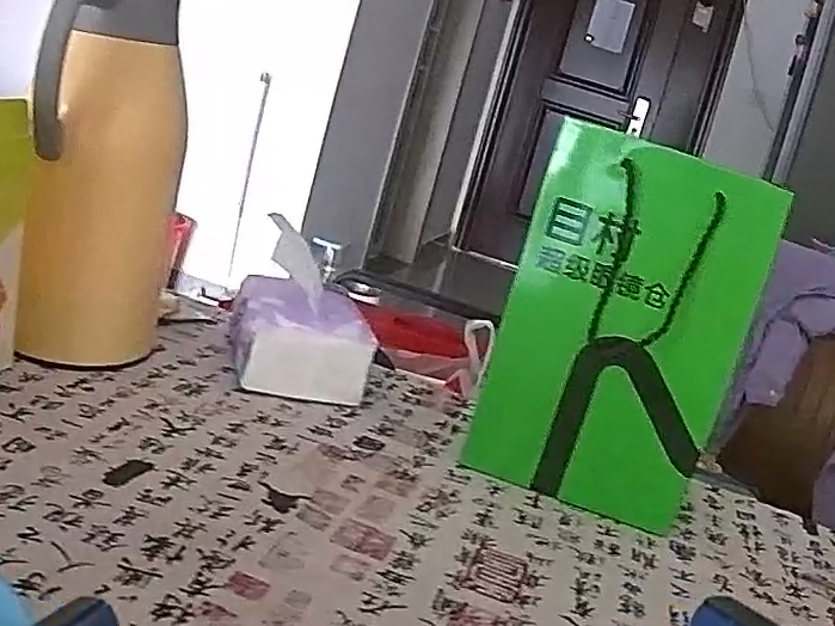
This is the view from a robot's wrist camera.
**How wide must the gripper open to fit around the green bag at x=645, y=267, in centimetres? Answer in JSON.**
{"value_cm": 17.7}

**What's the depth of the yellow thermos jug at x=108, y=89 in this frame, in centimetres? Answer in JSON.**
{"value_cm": 60.4}

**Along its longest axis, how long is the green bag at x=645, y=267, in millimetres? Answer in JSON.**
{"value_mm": 278}

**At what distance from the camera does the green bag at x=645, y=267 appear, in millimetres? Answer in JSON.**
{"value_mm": 628}

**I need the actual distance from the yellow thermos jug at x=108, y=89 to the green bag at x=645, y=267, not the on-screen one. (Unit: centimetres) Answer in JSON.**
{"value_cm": 41.3}

